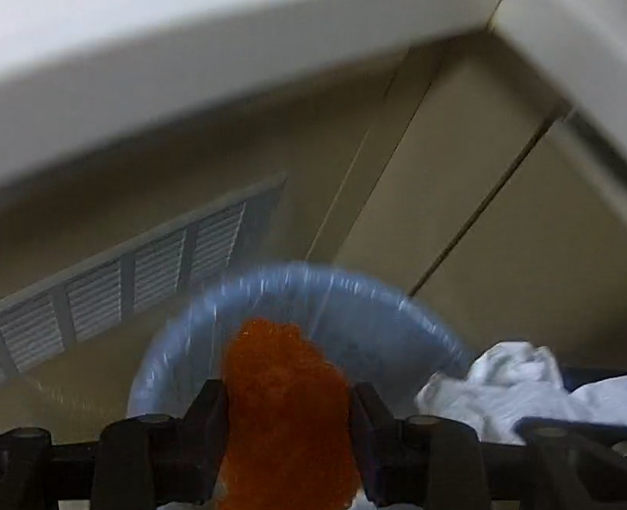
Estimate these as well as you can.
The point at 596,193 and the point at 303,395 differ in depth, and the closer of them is the point at 303,395.
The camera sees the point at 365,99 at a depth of 29.6 cm.
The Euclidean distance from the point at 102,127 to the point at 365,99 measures 17.3 cm.
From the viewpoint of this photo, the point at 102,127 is 15.2 cm away.
